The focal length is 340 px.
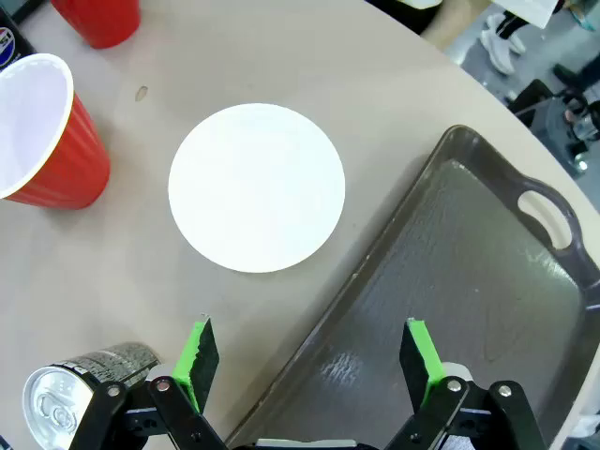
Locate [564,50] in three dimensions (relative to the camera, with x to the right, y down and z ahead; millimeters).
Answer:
(1765, -1216, 1527)

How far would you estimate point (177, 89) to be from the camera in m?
0.267

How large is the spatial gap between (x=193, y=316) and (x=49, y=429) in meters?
0.141

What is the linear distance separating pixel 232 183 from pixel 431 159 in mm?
159

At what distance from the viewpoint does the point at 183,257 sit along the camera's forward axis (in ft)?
0.806

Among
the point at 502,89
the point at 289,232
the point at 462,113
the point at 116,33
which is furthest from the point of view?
the point at 502,89

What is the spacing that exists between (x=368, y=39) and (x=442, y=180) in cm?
16.2

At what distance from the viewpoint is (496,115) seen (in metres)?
0.312

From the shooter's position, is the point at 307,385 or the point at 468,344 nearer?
the point at 307,385

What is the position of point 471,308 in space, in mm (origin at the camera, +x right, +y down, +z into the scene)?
(149, 67, 267)

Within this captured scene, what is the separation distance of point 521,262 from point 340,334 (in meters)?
0.194

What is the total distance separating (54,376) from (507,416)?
0.570 feet

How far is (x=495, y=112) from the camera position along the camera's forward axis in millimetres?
313

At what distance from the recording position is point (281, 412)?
0.763ft

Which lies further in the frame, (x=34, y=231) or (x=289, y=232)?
(x=34, y=231)

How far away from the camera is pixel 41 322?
0.719 feet

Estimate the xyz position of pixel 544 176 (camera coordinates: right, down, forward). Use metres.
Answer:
(0.274, -0.062, 0.310)

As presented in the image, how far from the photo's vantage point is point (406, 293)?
26.1 cm

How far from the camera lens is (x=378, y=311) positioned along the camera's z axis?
0.839ft

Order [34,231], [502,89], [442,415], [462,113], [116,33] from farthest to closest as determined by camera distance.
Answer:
[502,89], [462,113], [116,33], [34,231], [442,415]

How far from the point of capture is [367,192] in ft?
0.899

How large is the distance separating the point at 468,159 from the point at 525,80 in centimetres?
168.7
